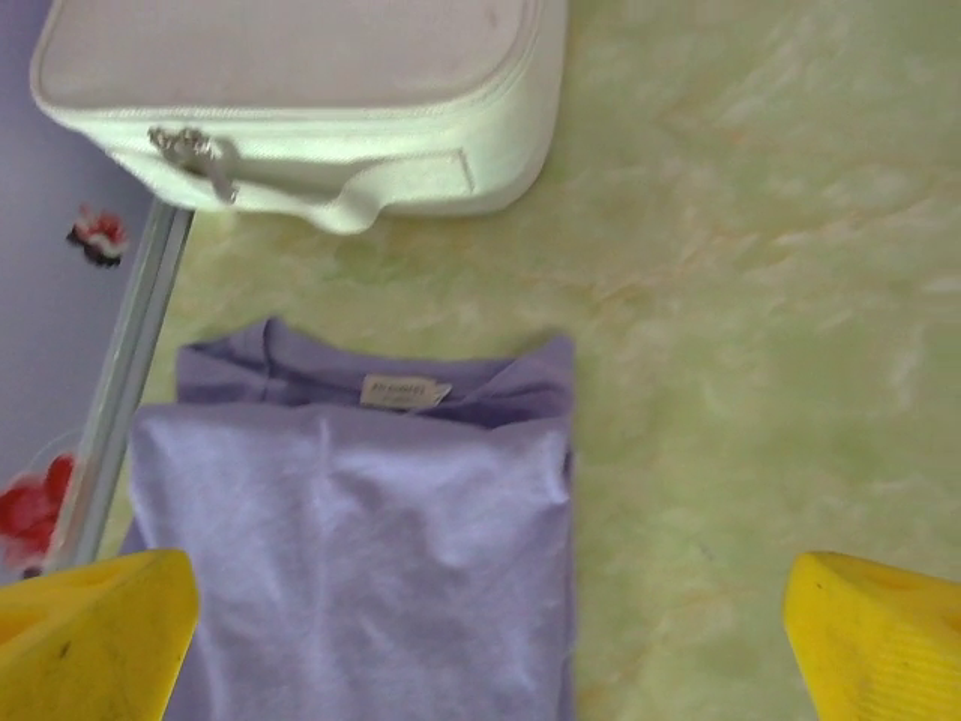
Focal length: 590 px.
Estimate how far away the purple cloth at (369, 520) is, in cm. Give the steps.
Actual size ≈ 20.2 cm
Edges: (135, 520), (571, 520)
Size in pixels = 571 - 135 = 436 px
Distance from the camera = focal length × actual size / size in pixels = 590 × 20.2 / 436 = 27.3 cm
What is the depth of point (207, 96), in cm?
26.2
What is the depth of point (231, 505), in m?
0.269
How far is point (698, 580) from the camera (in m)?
0.261
